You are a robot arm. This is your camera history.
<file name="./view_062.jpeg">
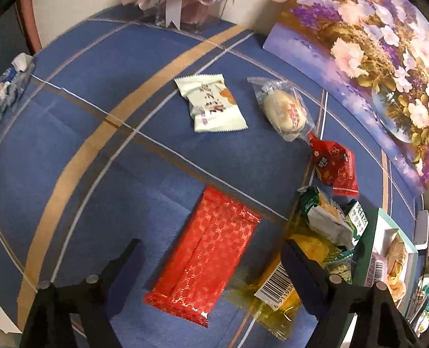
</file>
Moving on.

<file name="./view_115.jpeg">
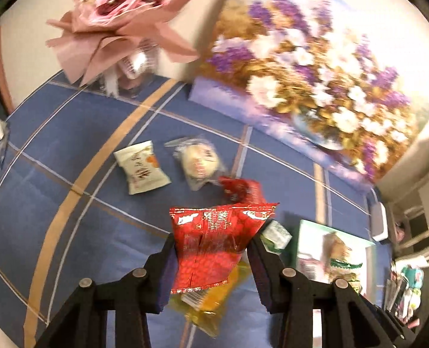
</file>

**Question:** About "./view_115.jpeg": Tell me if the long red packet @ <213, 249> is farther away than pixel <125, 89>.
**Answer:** No.

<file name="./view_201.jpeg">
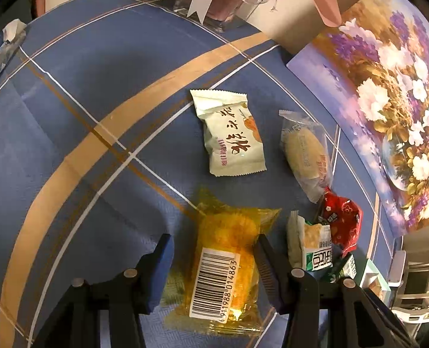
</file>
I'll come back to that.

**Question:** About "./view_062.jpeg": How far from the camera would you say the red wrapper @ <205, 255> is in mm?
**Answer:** 147 millimetres, roughly.

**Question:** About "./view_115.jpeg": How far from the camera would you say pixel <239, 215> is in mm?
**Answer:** It's roughly 96 millimetres from the lens.

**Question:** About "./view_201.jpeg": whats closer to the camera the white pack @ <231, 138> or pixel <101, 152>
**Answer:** I'd say pixel <101, 152>.

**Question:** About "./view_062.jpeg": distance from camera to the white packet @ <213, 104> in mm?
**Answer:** It's roughly 192 millimetres from the lens.

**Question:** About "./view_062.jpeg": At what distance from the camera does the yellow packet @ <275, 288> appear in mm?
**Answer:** The depth is 122 millimetres.

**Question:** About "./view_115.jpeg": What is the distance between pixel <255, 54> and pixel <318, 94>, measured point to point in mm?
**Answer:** About 159 millimetres, straight-line.

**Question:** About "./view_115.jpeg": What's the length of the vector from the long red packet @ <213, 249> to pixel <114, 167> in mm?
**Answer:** 239 millimetres or so.

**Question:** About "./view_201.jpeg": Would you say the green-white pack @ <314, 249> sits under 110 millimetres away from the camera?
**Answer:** No.

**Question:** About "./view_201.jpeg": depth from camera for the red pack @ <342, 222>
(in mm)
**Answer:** Roughly 168 millimetres.

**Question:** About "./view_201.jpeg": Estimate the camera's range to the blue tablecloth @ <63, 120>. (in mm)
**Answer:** That's 119 millimetres.

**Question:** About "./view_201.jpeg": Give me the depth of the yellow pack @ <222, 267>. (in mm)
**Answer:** Looks like 104 millimetres.

